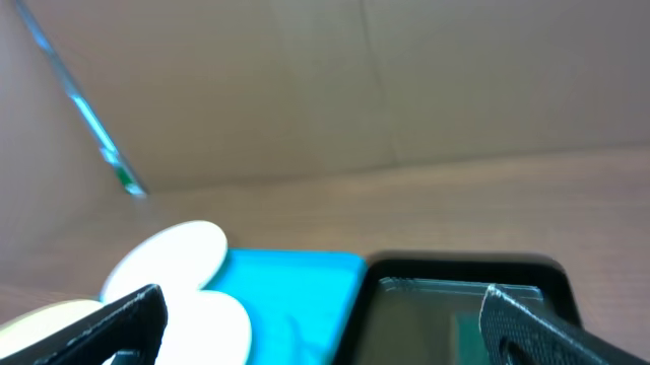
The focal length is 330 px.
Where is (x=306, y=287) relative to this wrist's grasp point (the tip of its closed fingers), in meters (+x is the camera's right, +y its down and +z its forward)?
(-0.020, 0.099, 0.318)

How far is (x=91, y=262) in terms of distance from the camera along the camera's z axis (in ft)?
2.148

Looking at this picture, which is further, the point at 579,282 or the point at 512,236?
the point at 512,236

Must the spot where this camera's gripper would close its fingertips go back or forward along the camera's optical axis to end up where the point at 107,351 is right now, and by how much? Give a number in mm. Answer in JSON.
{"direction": "back", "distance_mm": 24}

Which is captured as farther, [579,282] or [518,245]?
[518,245]

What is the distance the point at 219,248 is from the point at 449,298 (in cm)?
32.5

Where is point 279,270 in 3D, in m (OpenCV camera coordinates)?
(-0.059, 0.124, 0.459)

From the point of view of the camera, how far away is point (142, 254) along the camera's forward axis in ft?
1.807

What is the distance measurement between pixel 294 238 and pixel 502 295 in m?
0.454

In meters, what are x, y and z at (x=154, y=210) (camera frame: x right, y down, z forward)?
(-0.416, 0.073, 0.815)

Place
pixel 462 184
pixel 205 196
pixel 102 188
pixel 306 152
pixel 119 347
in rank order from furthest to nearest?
pixel 102 188
pixel 205 196
pixel 306 152
pixel 462 184
pixel 119 347

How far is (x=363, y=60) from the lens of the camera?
0.571 m

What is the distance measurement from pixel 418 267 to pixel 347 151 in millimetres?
355

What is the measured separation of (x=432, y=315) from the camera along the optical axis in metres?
0.324

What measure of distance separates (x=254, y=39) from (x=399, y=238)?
1.478 feet

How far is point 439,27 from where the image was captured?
50.8cm

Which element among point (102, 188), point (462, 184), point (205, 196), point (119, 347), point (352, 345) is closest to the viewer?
point (119, 347)

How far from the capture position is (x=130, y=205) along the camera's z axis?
91.1 cm

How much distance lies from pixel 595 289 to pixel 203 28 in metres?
0.717

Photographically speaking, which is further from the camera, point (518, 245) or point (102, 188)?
point (102, 188)

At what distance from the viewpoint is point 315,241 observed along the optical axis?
502mm

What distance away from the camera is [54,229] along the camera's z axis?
2.897ft

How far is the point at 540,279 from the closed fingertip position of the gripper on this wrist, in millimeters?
300

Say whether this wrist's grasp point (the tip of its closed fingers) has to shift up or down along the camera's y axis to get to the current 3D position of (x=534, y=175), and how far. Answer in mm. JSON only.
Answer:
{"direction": "up", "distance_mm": 42}

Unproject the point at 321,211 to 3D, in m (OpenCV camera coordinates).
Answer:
(-0.001, 0.054, 0.582)

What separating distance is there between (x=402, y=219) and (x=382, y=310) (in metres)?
0.175

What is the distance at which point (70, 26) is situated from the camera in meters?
0.763
